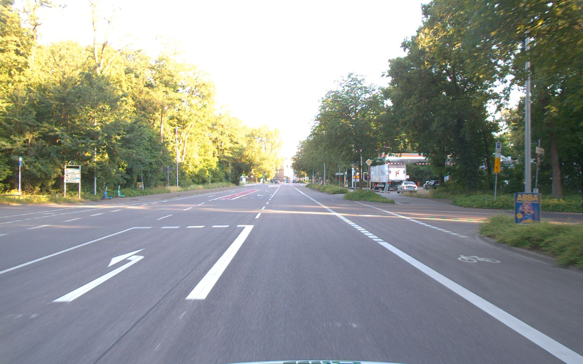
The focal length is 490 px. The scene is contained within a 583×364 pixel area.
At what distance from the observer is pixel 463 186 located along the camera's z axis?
44.0 metres

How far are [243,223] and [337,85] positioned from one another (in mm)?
26497

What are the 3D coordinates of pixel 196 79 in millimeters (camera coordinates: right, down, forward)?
(-15447, -14649, 75689)

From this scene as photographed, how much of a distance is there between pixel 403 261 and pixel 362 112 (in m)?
31.3

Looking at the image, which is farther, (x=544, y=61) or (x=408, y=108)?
(x=408, y=108)

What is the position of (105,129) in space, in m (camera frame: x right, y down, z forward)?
(-14.61, -3.64, 37.58)

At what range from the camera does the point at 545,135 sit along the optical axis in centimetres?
3108

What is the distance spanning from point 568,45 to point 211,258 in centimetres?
831

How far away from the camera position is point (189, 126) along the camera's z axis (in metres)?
77.5

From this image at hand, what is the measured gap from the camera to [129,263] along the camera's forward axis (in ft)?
29.8

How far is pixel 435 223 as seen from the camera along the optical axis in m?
18.7

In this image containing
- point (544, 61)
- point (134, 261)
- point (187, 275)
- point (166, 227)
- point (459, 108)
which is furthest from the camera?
point (459, 108)

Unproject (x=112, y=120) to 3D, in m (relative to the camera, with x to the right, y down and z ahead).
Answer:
(-15.26, -4.65, 40.63)

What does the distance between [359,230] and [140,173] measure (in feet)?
133

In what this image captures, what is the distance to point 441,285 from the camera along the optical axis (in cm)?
732

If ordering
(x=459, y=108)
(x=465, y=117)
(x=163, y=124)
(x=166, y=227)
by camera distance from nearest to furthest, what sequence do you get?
(x=166, y=227)
(x=459, y=108)
(x=465, y=117)
(x=163, y=124)

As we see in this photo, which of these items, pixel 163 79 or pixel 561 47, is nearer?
pixel 561 47

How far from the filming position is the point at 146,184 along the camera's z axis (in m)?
56.8

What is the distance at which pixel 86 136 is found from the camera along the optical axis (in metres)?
37.2

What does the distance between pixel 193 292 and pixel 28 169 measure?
33.9 meters

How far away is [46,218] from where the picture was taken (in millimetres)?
21624

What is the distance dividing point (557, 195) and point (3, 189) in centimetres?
3723
